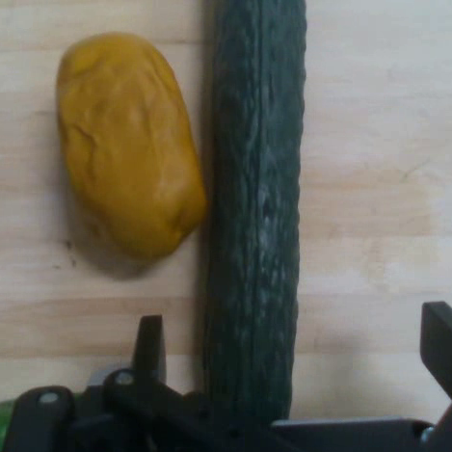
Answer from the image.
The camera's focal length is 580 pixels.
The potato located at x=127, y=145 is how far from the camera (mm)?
About 207 mm from the camera.
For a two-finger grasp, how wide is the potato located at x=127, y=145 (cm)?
Something like 4.7 cm.
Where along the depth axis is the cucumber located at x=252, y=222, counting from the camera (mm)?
216 mm from the camera.
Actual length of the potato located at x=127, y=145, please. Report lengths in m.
Maybe 0.088 m.
